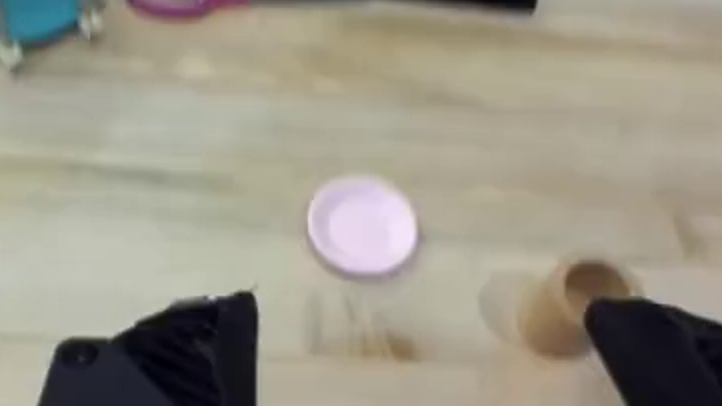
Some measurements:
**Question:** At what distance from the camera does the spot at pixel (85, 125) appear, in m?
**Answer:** 0.533m

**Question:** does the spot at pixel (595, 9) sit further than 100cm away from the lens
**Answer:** no

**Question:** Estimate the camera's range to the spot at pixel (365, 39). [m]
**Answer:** 0.634m

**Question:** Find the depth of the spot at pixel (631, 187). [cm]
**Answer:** 60.8cm

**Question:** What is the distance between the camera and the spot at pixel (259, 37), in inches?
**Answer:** 24.1in

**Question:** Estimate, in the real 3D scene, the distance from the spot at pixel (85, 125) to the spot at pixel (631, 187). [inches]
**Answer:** 16.7in

